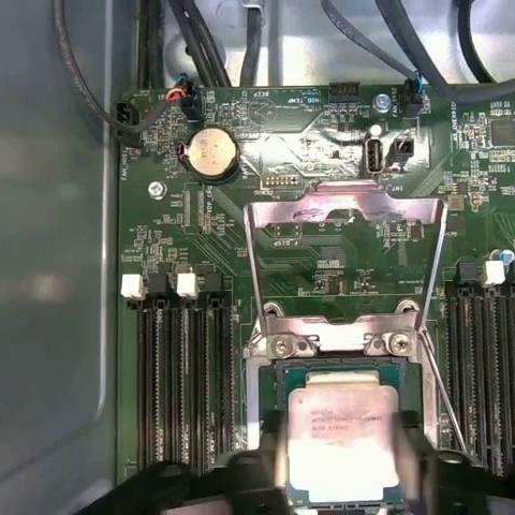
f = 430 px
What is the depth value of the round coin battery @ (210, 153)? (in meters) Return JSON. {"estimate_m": 0.17}
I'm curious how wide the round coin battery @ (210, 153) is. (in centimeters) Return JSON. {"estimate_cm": 2}
